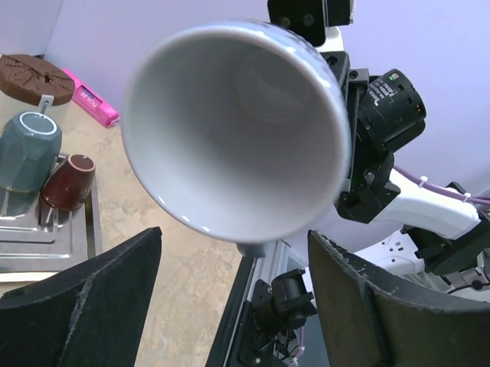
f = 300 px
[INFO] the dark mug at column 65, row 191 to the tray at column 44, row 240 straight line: 3 inches
